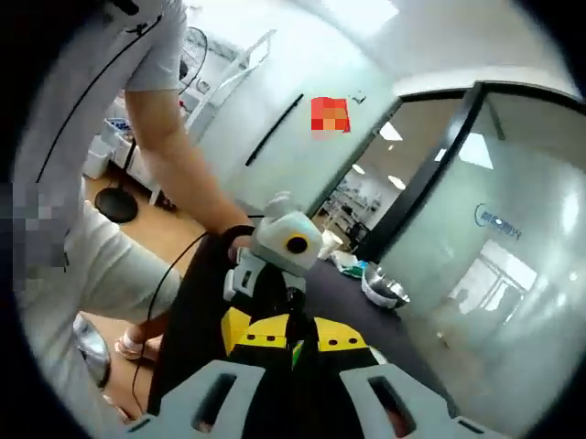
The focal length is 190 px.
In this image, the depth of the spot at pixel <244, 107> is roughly 1.42 meters.
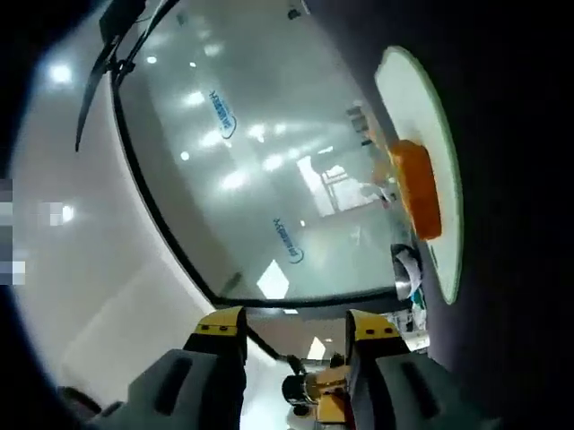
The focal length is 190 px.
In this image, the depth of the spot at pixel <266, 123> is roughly 0.66 meters.
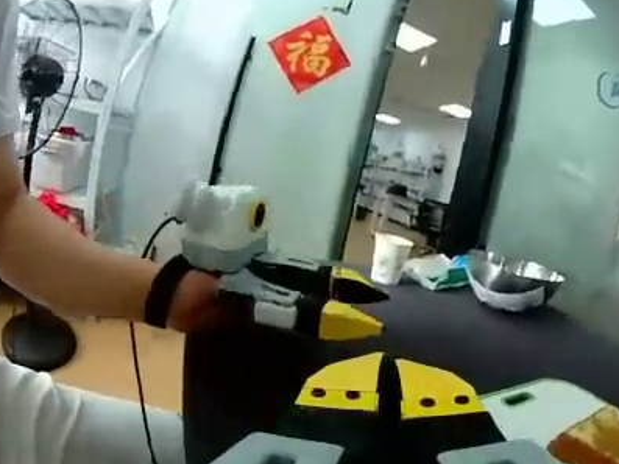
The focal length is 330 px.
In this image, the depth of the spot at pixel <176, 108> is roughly 1.53 meters.
